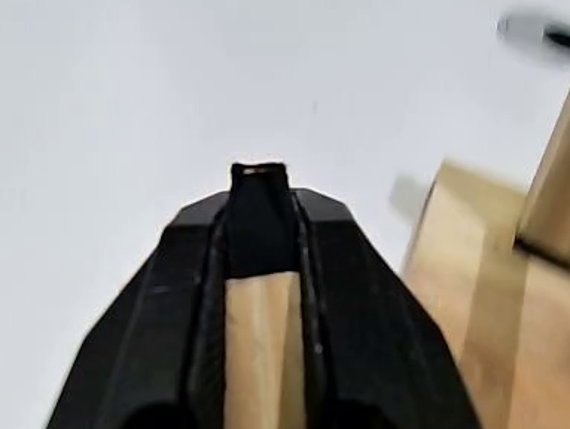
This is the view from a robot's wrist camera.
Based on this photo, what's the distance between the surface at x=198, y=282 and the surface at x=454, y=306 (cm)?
About 11.3 cm

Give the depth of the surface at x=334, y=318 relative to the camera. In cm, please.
About 6.4 cm

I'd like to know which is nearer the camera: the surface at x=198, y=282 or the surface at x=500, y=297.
The surface at x=198, y=282

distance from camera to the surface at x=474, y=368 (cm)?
About 14.3 cm

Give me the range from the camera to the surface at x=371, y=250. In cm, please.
About 7.8 cm

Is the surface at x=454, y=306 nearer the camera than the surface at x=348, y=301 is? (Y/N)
N

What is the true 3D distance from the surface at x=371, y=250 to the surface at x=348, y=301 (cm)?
About 1.4 cm

